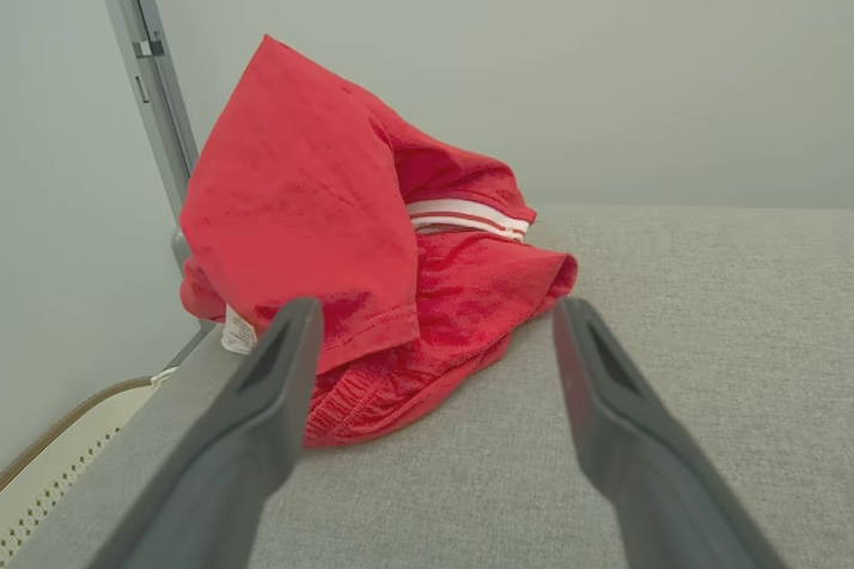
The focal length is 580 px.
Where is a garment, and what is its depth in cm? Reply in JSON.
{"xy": [340, 232], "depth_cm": 30.5}
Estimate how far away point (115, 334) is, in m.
0.742
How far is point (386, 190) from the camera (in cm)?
31.7
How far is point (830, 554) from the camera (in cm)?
21.8
